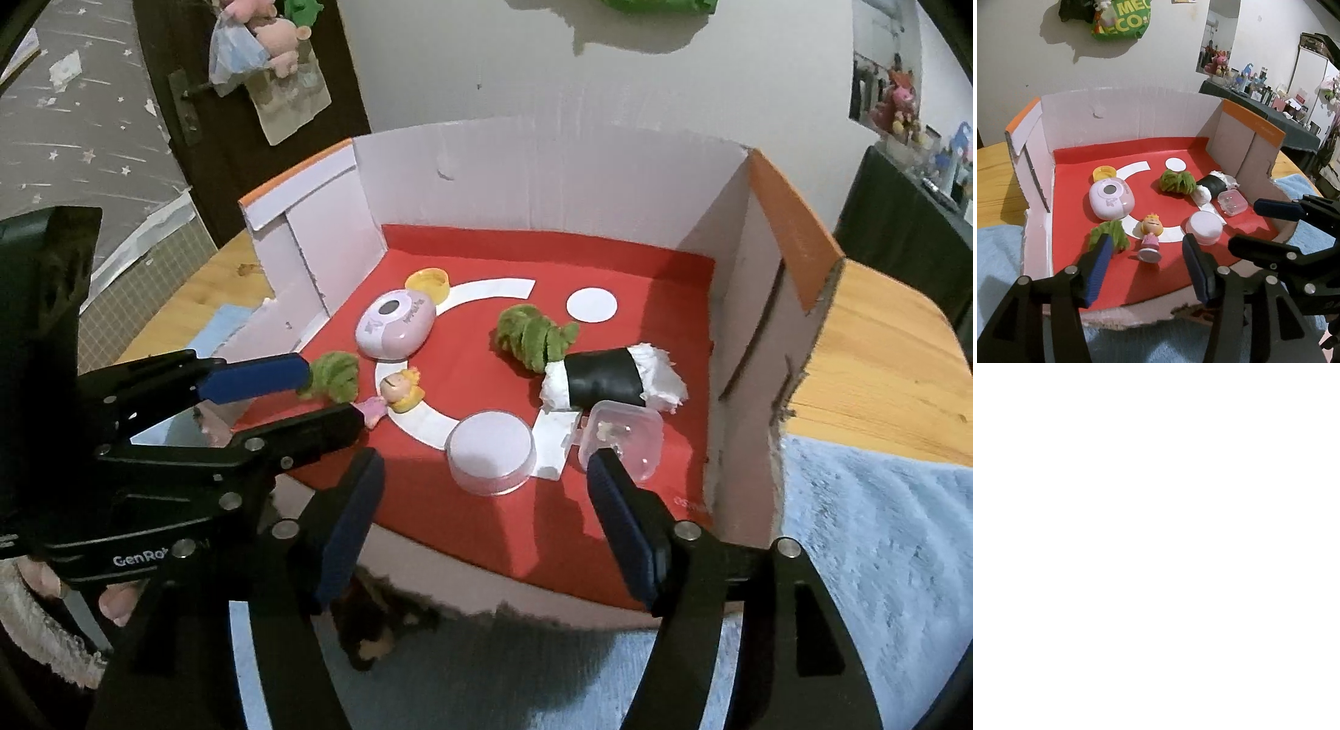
the red floor at pixel (1074, 179) depth estimate	210 mm
the spot at (1271, 267) depth estimate	78 mm
the pink dress at pixel (1150, 242) depth estimate	141 mm
the spot at (1205, 272) depth estimate	72 mm
the spot at (1035, 239) depth estimate	111 mm
the spot at (1053, 249) depth estimate	133 mm
nearer to lens (the spot at (1175, 222) / the spot at (1048, 79))	the spot at (1175, 222)
the spot at (1118, 280) z distance from camera	125 mm
